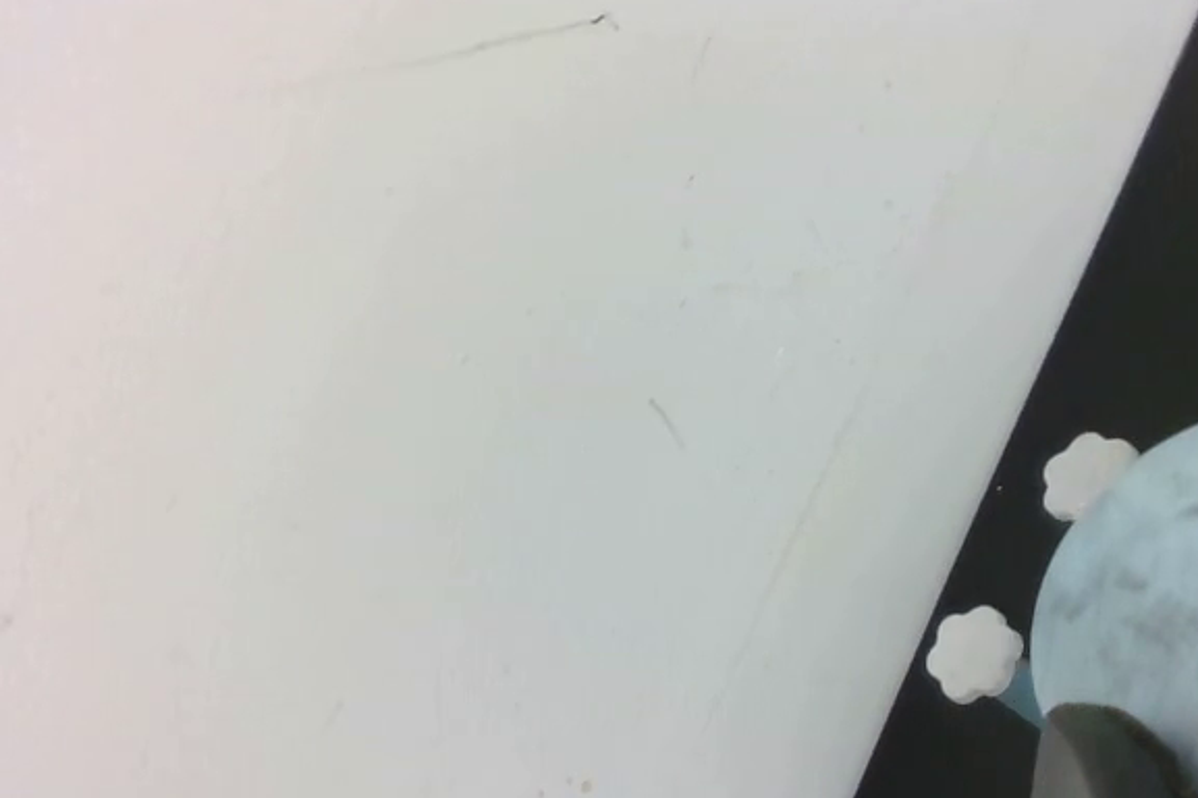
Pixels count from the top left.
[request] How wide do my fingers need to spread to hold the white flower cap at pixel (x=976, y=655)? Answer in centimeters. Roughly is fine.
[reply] 3 centimeters
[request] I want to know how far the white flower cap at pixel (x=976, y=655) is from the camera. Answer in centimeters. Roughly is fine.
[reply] 41 centimeters
